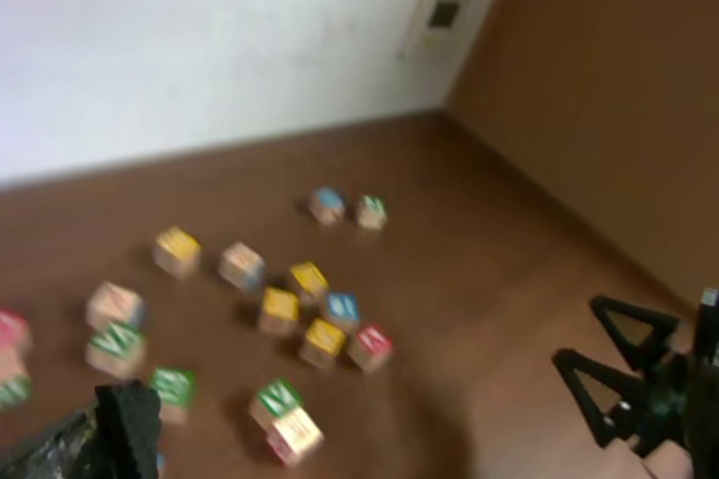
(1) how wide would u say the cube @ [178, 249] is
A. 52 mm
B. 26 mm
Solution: A. 52 mm
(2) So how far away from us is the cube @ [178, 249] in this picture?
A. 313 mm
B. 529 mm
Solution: B. 529 mm
